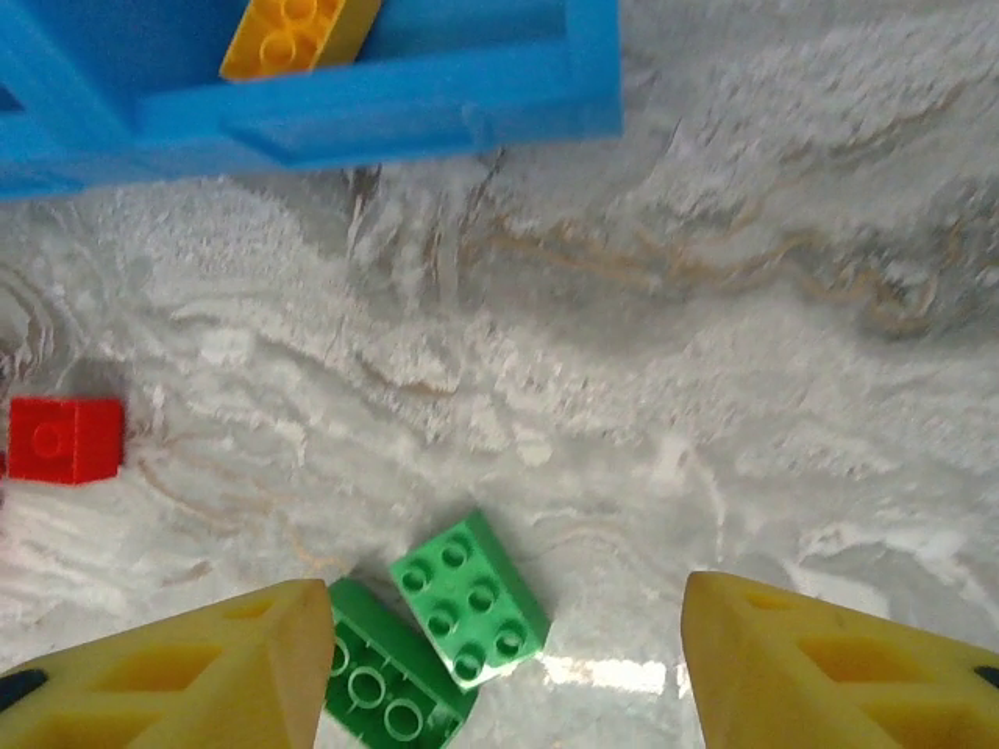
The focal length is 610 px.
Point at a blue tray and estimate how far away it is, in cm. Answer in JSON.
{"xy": [113, 92], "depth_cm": 17.0}
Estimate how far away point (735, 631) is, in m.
0.07
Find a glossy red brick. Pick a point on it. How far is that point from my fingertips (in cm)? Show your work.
Where the fingertips would meet: at (508, 605), depth ≈ 9.3 cm
Glossy red brick: at (67, 440), depth ≈ 22.7 cm
Forward = object depth − fingertip depth = 22.7 − 9.3 = 13.4 cm
Right of the fingertips ≈ -16.4 cm
Down from the fingertips ≈ -1.1 cm
Distance = √(forward² + right² + down²) = √(13.4² + (-16.4)² + (-1.1)²) = 21.2 cm
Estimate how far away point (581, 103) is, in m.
0.15
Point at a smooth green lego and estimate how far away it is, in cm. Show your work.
Pixel: (484, 620)
Opposite edges: (432, 540), (513, 668)
Apparent span = √((513 − 432)² + (668 − 540)²) = 151 px
Real span ≈ 4.7 cm
Distance from the camera = focal length × real span / apparent span = 610 × 4.7 / 151 = 19.0 cm
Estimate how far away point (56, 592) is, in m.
0.25
